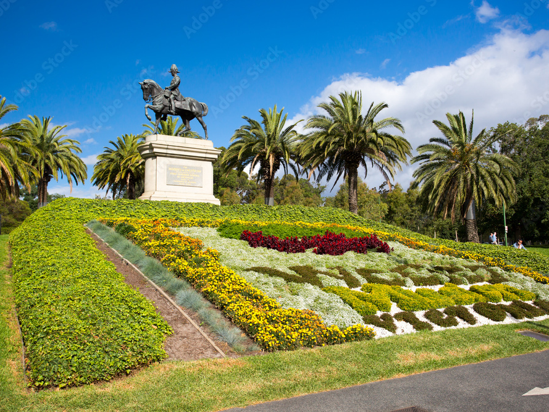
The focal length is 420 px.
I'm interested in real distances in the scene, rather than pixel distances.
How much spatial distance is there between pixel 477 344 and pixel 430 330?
37.1 inches

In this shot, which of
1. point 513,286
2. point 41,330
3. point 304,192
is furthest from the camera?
point 304,192

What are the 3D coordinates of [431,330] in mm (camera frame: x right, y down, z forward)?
(2957, 2351, 7790)

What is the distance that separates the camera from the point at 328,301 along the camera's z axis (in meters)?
8.38

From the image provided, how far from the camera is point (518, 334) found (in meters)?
7.60

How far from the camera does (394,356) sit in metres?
6.23

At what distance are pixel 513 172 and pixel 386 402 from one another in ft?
141

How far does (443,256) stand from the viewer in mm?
14633

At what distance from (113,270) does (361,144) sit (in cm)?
2049

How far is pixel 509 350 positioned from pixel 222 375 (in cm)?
467

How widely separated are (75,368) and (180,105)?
678 inches

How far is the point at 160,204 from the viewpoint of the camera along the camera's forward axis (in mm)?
17373

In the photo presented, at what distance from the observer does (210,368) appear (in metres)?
5.65

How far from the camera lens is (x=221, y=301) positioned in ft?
25.4

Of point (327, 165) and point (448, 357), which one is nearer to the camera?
point (448, 357)

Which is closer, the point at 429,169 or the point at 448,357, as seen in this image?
the point at 448,357

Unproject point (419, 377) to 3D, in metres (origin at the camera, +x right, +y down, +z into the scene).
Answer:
(1.92, 2.29, 5.50)

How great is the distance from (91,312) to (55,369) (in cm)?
105

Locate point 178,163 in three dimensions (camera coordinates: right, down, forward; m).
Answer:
(-4.47, -1.99, 19.54)

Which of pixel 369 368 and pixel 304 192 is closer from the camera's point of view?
pixel 369 368

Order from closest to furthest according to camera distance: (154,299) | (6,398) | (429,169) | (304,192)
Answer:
(6,398) < (154,299) < (429,169) < (304,192)

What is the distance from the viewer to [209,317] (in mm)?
7210

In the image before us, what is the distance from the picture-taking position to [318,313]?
785 cm
